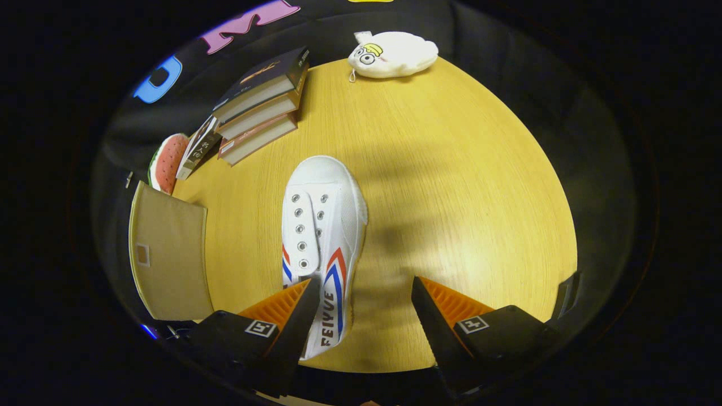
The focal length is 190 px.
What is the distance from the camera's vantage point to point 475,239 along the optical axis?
0.594 ft

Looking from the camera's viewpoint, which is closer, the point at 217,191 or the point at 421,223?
the point at 421,223

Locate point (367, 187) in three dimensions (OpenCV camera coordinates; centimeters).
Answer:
(0.8, -2.3, 23.3)

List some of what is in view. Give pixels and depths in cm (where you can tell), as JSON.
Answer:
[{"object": "beige fabric panel", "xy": [168, 254]}, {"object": "watermelon-slice toy", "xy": [167, 162]}, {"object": "white plush toy", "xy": [393, 54]}, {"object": "round wooden bench", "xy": [451, 169], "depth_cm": 21.5}, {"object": "white canvas shoe", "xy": [322, 237], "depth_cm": 16.5}]

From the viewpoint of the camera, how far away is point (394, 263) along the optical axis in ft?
0.641

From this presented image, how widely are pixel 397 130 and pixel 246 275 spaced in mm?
350

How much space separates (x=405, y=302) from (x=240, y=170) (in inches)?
14.71

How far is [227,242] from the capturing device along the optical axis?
261mm

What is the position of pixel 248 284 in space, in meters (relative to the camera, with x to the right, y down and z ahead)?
(-0.182, 0.147, 0.229)

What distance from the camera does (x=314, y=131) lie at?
0.292m

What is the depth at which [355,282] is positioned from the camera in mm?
198

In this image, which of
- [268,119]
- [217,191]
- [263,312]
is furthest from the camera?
[217,191]

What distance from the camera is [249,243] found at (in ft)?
0.818

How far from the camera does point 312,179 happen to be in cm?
19.0

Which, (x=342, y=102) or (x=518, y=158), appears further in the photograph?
(x=342, y=102)

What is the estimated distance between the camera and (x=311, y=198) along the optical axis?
181 millimetres

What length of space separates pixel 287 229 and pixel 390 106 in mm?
273

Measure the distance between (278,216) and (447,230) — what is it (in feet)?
0.739
